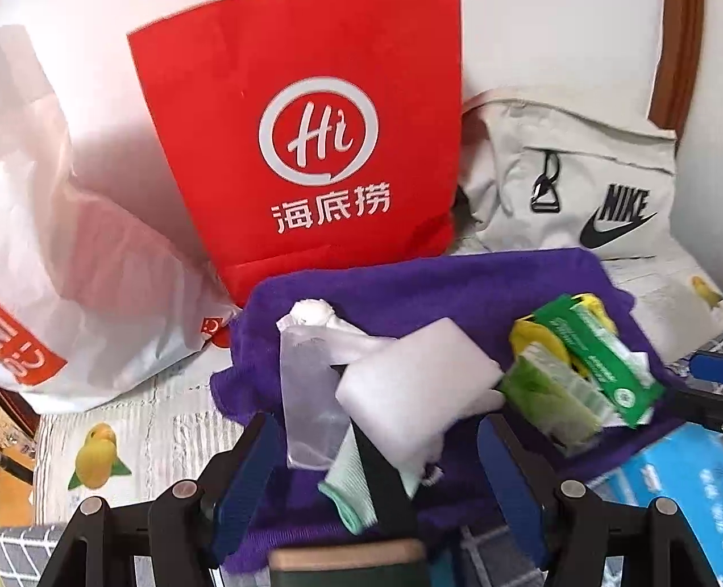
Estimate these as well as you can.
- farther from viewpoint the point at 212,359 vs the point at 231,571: The point at 212,359
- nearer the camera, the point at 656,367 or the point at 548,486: The point at 548,486
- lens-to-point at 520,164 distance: 301 mm
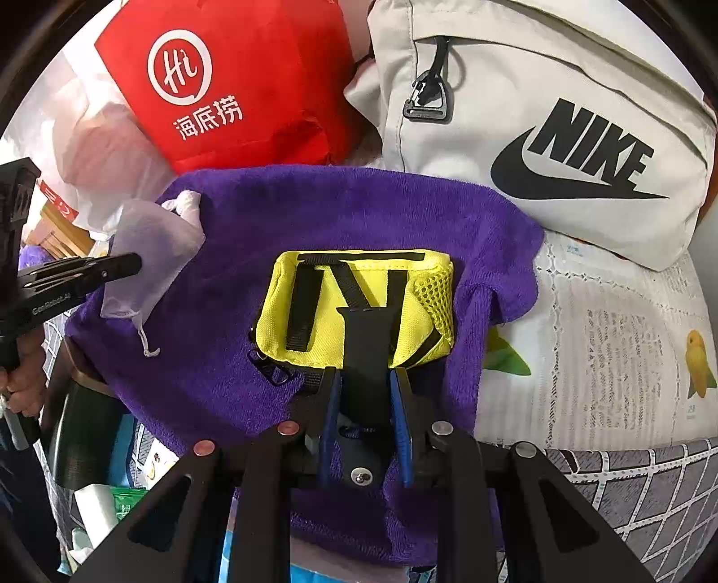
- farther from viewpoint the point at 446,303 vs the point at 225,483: The point at 446,303
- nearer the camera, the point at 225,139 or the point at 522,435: The point at 522,435
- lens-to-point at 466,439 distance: 72 mm
